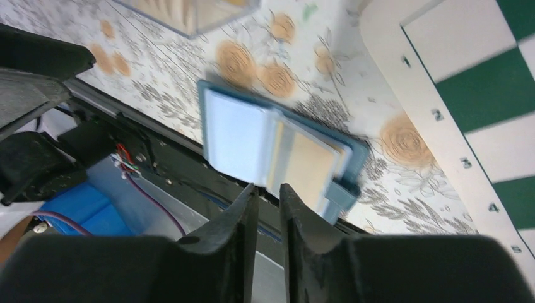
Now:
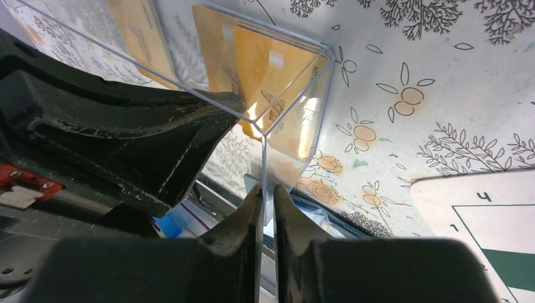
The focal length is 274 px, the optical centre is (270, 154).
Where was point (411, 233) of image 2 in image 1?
[367, 101]
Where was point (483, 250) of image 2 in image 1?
[437, 84]
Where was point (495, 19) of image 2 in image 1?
out of view
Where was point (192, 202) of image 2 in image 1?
[147, 178]
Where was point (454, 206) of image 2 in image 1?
[403, 26]
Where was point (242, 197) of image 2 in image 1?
[198, 141]
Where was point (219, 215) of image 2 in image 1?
[175, 184]
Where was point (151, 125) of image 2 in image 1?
moved
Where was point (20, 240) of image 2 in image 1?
out of view
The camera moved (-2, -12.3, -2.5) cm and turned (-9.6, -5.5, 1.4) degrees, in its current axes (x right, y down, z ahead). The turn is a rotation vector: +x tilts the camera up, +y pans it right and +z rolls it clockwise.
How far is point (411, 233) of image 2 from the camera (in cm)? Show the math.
Same point in image 1: (367, 101)
Lens distortion: small
Without the rotation = (367, 101) rotated by (9.6, 5.5, -1.4) degrees = (402, 45)
Shift in y = 45 − 233 = -188 px
Pixels from centre = 45 − 154 = -109 px
Depth = (focal length × move down − pixels from centre × move ahead) / shift = (274 × (-12.3) − (-109) × (-2.5)) / (-188) = (-3370.2 − 272.5) / (-188) = -3642.7 / (-188) = 19.4 cm
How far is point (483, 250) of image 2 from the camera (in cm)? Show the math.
Same point in image 1: (437, 84)
Lens distortion: small
Without the rotation = (437, 84) rotated by (9.6, 5.5, -1.4) degrees = (485, 20)
Shift in y = 20 − 250 = -230 px
Pixels from centre = 20 − 154 = -134 px
Depth = (focal length × move down − pixels from centre × move ahead) / shift = (274 × (-12.3) − (-134) × (-2.5)) / (-230) = (-3370.2 − 335) / (-230) = -3705.2 / (-230) = 16.1 cm
